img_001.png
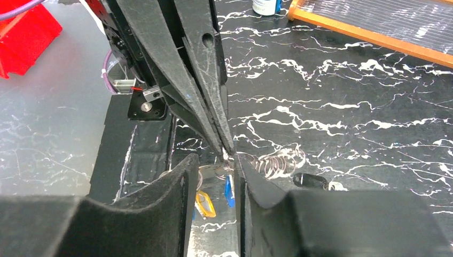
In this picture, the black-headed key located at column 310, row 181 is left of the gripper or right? right
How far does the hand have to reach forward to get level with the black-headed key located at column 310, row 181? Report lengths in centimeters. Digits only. 7.8
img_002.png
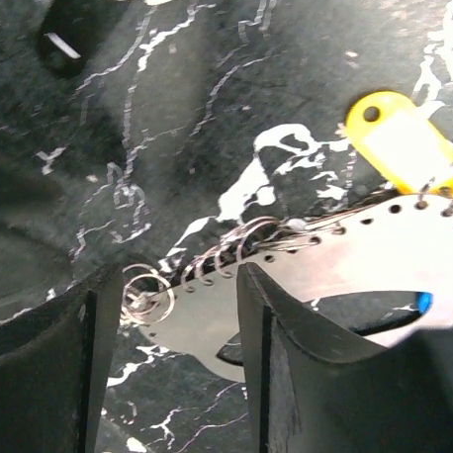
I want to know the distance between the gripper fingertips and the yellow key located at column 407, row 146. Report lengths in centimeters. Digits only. 9.0
